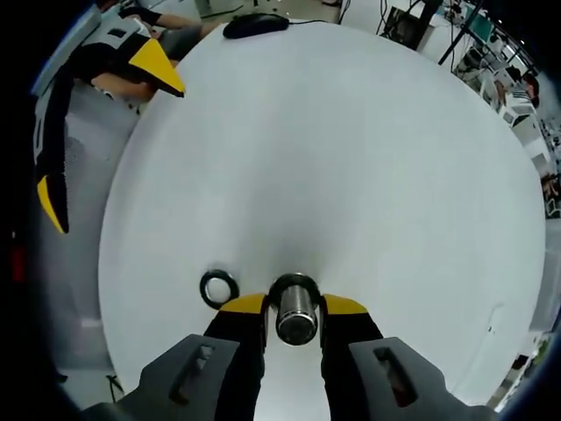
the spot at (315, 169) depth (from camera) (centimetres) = 15
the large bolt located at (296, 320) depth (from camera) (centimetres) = 7
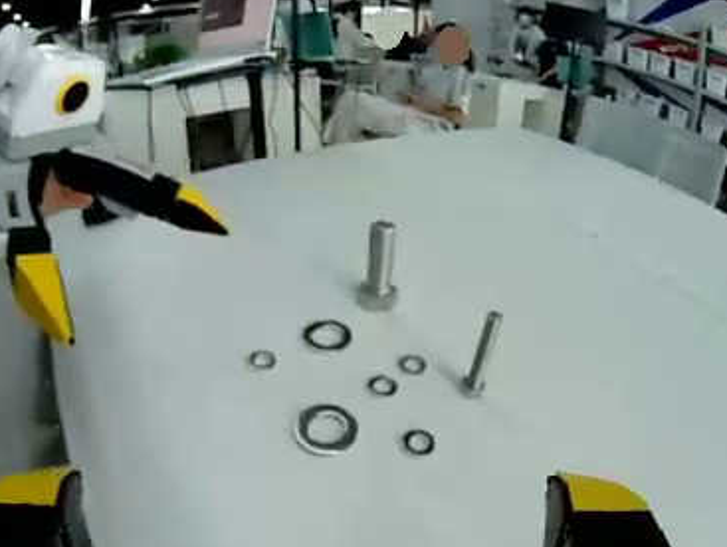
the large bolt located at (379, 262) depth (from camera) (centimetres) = 31
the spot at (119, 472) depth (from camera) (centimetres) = 18
